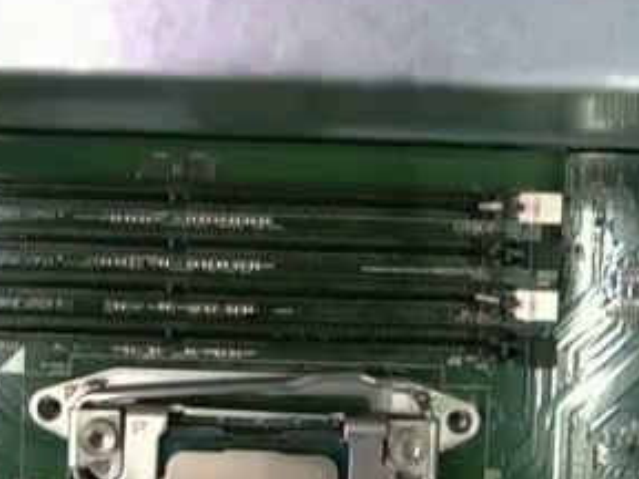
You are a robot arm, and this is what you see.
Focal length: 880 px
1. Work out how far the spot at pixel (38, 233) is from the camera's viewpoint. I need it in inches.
roughly 7.8 inches
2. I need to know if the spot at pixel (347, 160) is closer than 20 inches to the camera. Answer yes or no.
yes
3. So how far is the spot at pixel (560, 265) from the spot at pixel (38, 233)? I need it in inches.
roughly 4.7 inches
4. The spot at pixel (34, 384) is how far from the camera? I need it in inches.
roughly 7.9 inches
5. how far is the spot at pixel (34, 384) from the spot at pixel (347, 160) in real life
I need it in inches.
roughly 3.5 inches
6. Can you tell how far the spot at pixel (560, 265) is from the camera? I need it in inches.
roughly 8.1 inches
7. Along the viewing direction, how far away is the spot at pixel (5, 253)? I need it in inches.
roughly 7.8 inches
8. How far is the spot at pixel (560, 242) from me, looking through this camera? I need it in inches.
roughly 7.5 inches
